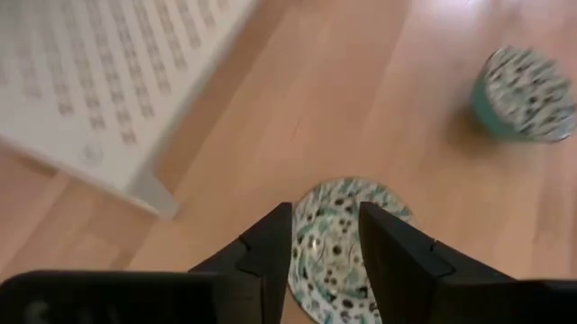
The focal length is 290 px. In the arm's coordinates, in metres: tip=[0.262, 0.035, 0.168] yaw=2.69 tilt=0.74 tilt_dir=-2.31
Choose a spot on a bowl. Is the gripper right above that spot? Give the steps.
Bowl: pixel (338, 243)
Spot straight below the gripper: (257, 248)
Offset right in the picture ≈ 0.066 m
Offset up in the picture ≈ 0.003 m
Picture right, in the arm's axes = (cos(yaw), sin(yaw)) = (cos(2.69), sin(2.69)) = (-0.900, 0.436)
Picture up, in the arm's axes = (-sin(yaw), cos(yaw)) = (-0.436, -0.900)
Move = offset right × picture right + offset up × picture up = 0.066 × (-0.900, 0.436) + 0.003 × (-0.436, -0.900) = (-0.061, 0.026) m
New position = tip + move = (0.262, 0.035) + (-0.061, 0.026) = (0.201, 0.061) m
Distance to move = √((-0.061)² + 0.026²) = 0.066 m
Lined up (within 0.02 m)? 0.066 ≥ 0.02, so no
